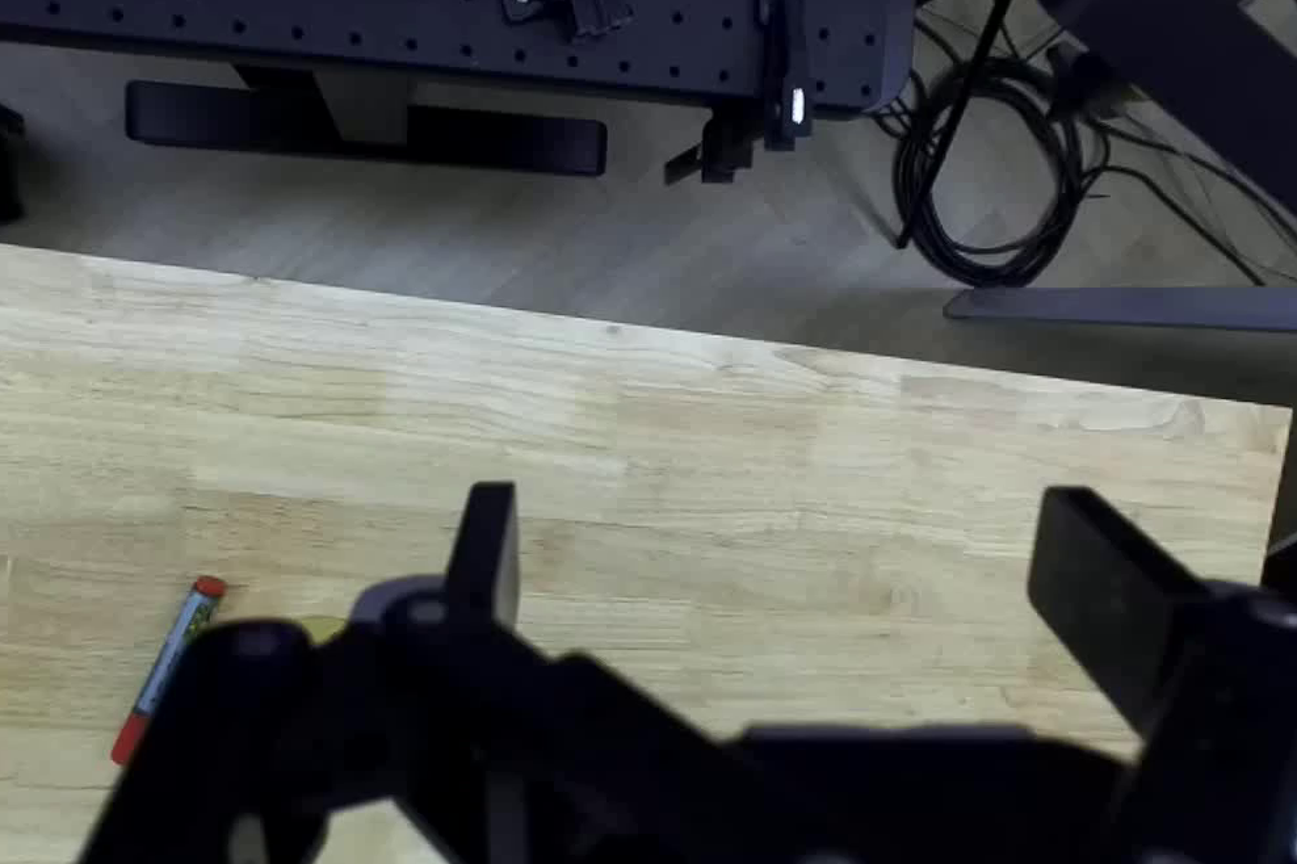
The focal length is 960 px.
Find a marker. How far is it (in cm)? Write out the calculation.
Pixel: (208, 591)
Edge pixels: (115, 762), (214, 578)
Size in pixels = sqrt((214 - 115)^2 + (762 - 578)^2) = 209 px
Real size: about 13.6 cm
Depth = focal length * real size / size in pixels = 960 * 13.6 / 209 = 62.5 cm
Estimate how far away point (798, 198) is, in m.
1.506
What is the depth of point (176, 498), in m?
0.610
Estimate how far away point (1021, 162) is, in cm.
157.0
